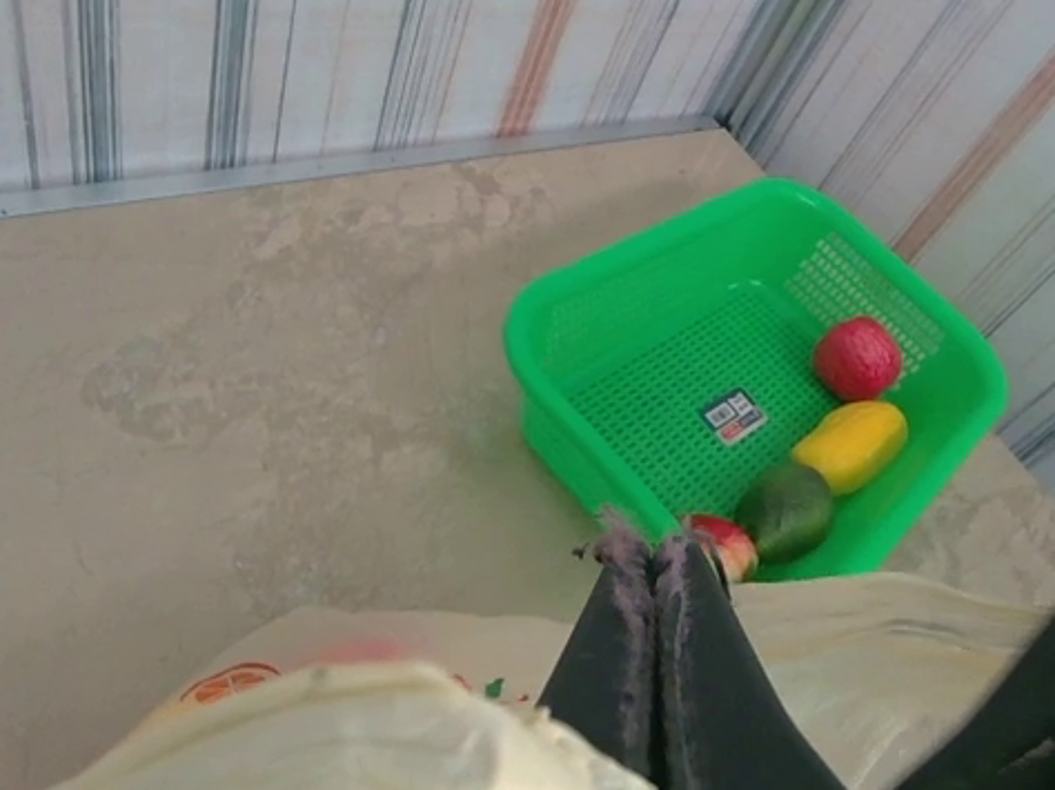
Determine whether the red fruit at [860, 354] is wider than 3 cm. Yes or no?
Yes
Please tell me the depth of the green basket at [633, 343] as seen from the camera. Measure in centimetres. Answer in a sentence.
The depth is 66.5 cm.
Quick check: how far is the green basket at [633, 343] from the red fruit at [860, 354]? Measure in centimetres. Tell me briefly.
Around 18.3 cm.
What's the z-distance of the red fruit at [860, 354] from the camera? Measure in centimetres. Tell me briefly.
Maybe 69.1 cm.
